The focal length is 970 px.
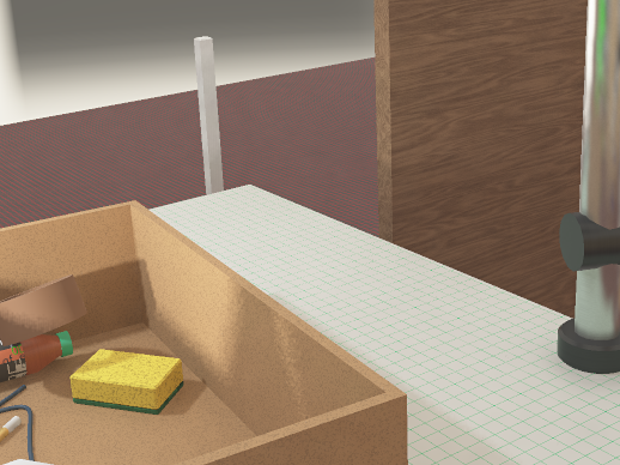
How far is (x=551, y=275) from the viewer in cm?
199.3

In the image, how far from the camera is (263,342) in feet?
3.15

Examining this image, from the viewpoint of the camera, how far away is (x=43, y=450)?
1.02m

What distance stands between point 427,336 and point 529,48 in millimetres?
765

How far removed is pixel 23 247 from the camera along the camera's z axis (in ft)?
3.89

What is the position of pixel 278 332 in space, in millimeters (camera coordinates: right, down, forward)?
(-30, 95, 925)

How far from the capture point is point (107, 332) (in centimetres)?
127.5

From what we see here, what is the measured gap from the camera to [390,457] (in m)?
0.78

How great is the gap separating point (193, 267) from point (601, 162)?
461 mm

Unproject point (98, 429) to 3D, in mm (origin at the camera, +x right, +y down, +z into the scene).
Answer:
(-229, 213, 1051)

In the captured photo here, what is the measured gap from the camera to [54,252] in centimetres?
120.8

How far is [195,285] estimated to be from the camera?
1.09 meters

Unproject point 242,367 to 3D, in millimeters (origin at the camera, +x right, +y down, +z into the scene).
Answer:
(-71, 141, 1023)

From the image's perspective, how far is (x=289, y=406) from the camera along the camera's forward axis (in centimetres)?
93.9
